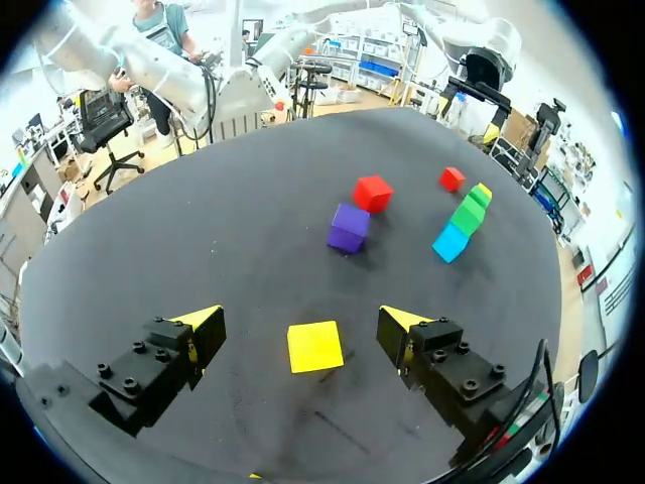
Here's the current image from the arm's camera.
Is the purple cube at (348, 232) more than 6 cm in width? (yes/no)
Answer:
No.
